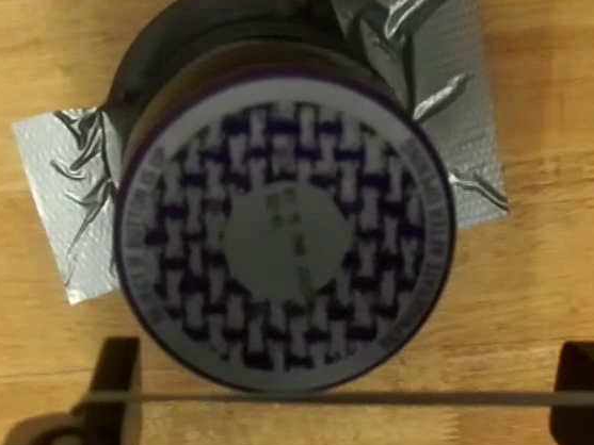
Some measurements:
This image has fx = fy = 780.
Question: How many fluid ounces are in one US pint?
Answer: There are 16 US fluid ounces in one US pint.

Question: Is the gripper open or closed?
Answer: The gripper is open, with its two fingers far apart.

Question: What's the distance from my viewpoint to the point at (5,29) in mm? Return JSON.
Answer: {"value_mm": 263}

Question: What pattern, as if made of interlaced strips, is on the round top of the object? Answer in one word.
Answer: Basketweave

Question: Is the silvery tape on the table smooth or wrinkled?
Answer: The silvery tape is wrinkled in places.

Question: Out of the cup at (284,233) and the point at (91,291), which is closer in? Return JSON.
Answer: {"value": "cup at (284,233)"}

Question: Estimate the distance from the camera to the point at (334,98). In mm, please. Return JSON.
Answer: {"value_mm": 142}

